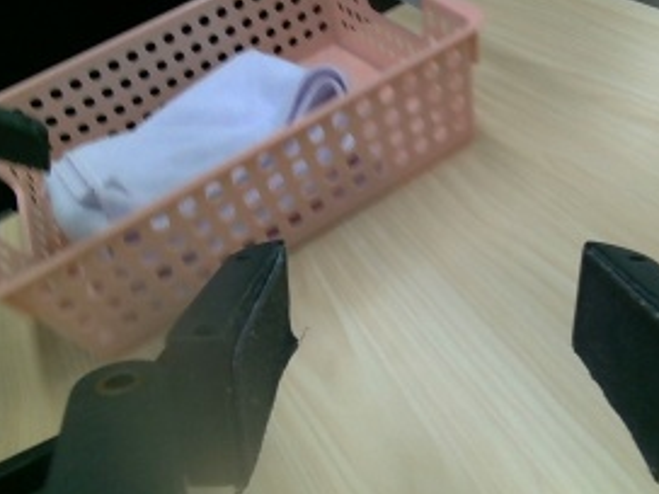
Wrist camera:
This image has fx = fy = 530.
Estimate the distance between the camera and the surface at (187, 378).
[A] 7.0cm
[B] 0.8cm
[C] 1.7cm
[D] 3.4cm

[A] 7.0cm

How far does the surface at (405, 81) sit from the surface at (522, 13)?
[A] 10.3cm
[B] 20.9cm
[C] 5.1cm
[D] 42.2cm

[B] 20.9cm

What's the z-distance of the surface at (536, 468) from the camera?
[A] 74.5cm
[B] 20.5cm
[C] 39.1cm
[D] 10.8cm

[B] 20.5cm

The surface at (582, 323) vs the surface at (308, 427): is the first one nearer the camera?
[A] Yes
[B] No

[A] Yes

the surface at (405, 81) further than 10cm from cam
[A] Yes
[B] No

[A] Yes

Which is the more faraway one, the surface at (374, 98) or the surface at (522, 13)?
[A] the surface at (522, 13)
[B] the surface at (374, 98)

[A] the surface at (522, 13)

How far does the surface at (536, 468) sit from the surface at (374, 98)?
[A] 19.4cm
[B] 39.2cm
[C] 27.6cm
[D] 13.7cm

[A] 19.4cm

